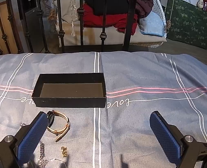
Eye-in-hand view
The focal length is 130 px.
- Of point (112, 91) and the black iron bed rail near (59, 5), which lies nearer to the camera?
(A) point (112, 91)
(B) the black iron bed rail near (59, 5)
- A
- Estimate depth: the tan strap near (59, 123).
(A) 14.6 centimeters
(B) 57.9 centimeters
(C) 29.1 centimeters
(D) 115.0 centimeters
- C
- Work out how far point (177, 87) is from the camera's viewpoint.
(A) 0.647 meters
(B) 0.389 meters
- B
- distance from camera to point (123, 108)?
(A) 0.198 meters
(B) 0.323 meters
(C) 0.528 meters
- B
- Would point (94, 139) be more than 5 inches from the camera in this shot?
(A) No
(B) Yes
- B
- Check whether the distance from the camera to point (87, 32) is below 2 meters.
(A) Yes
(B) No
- A
